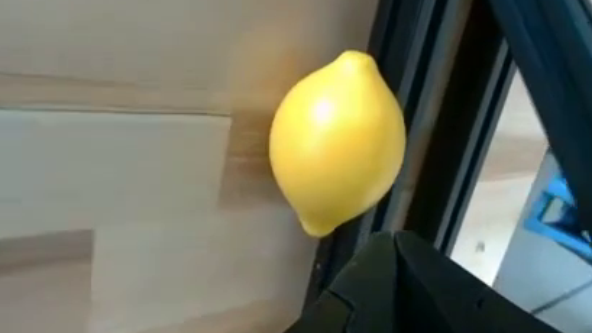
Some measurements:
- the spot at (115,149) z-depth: 0.134 meters
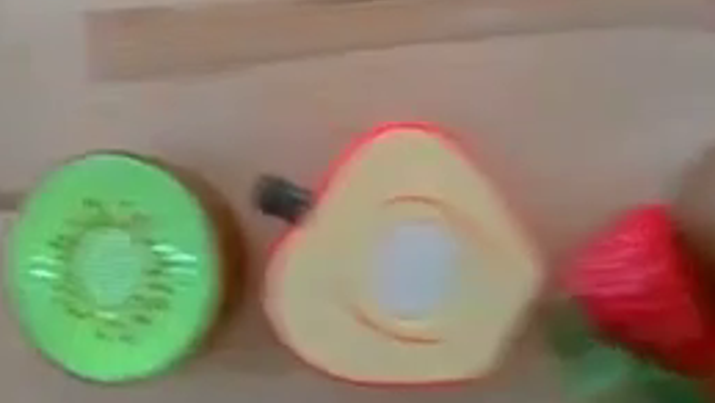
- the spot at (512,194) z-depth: 0.218 meters
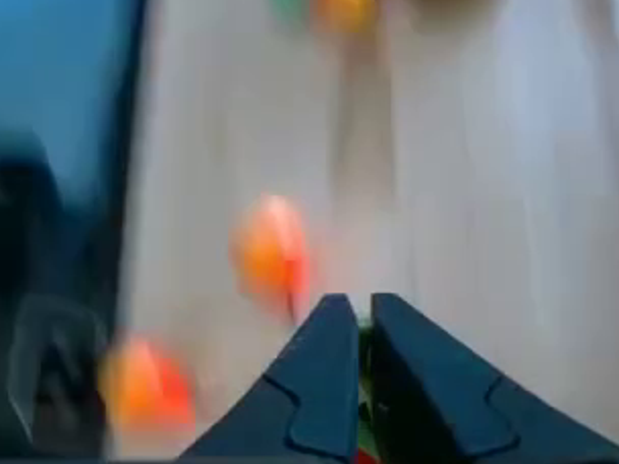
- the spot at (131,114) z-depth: 0.346 meters
